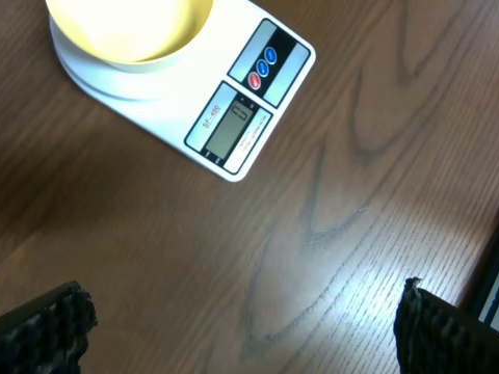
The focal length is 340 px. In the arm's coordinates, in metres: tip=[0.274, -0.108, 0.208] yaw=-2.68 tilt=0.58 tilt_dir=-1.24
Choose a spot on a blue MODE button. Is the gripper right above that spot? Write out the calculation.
Blue MODE button: pixel (270, 53)
Spot straight below the gripper: (223, 252)
Gap right in the picture ≈ 0.039 m
Gap up in the picture ≈ 0.182 m
Picture right, in the arm's axes = (cos(yaw), sin(yaw)) = (cos(-2.68), sin(-2.68)) = (-0.895, -0.445)
Picture up, in the arm's axes = (-sin(yaw), cos(yaw)) = (0.445, -0.895)
Move = gap right × picture right + gap up × picture up = 0.039 × (-0.895, -0.445) + 0.182 × (0.445, -0.895) = (0.046, -0.180) m
Target = tip + move = (0.274, -0.108) + (0.046, -0.180) = (0.320, -0.288) m
Length of the move = √(0.046² + (-0.180)²) = 0.186 m
Lined up (within 0.02 m)? 0.186 ≥ 0.02, so no
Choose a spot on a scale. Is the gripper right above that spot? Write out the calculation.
Scale: pixel (208, 99)
Spot straight below the gripper: (223, 252)
Gap right in the picture ≈ -0.017 m
Gap up in the picture ≈ 0.134 m
Picture right, in the arm's axes = (cos(yaw), sin(yaw)) = (cos(-2.68), sin(-2.68)) = (-0.895, -0.445)
Picture up, in the arm's axes = (-sin(yaw), cos(yaw)) = (0.445, -0.895)
Move = gap right × picture right + gap up × picture up = -0.017 × (-0.895, -0.445) + 0.134 × (0.445, -0.895) = (0.075, -0.112) m
Target = tip + move = (0.274, -0.108) + (0.075, -0.112) = (0.349, -0.220) m
Length of the move = √(0.075² + (-0.112)²) = 0.135 m
Lined up (within 0.02 m)? 0.135 ≥ 0.02, so no
